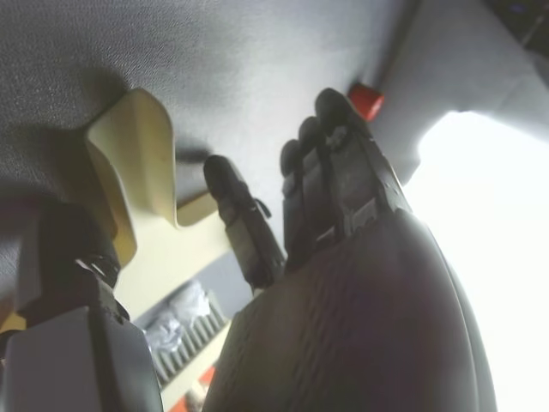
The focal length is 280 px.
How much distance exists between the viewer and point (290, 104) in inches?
8.76

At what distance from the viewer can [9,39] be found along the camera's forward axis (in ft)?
0.259

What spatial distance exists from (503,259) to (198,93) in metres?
0.464

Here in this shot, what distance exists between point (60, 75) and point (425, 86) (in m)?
0.344

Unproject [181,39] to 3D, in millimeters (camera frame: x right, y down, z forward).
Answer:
(-49, -78, 121)

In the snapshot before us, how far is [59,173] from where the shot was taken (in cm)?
11.6

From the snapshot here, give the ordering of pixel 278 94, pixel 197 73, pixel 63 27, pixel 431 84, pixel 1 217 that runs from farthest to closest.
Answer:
pixel 431 84 > pixel 278 94 > pixel 197 73 > pixel 1 217 > pixel 63 27

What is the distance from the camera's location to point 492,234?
0.397 m

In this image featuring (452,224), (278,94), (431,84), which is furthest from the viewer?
(452,224)

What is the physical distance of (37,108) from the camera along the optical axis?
9.6 cm

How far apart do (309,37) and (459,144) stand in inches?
9.53

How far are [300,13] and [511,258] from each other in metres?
0.429

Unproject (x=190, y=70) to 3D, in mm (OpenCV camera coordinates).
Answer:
(-49, -71, 134)

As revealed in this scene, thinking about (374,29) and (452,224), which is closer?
(374,29)

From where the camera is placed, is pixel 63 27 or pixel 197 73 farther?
pixel 197 73

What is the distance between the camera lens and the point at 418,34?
0.309 meters

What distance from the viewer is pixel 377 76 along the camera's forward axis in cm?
33.6

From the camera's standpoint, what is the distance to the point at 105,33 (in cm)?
9.8

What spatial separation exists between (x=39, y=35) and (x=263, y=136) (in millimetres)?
147

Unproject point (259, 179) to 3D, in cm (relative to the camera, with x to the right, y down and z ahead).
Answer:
(-3.2, -3.7, 26.3)

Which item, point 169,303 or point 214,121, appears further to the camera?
point 169,303

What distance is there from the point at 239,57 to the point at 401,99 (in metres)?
0.264

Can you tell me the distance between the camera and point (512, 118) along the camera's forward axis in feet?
0.942
